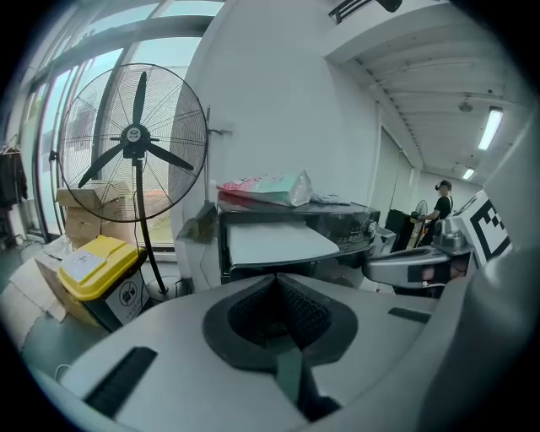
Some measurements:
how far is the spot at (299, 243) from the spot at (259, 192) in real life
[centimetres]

Somewhere around 14.8 cm.

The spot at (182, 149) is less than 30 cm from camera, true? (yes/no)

no

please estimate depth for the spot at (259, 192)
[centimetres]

It's about 27.8 cm away.

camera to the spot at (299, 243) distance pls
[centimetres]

The depth is 18.0 cm.

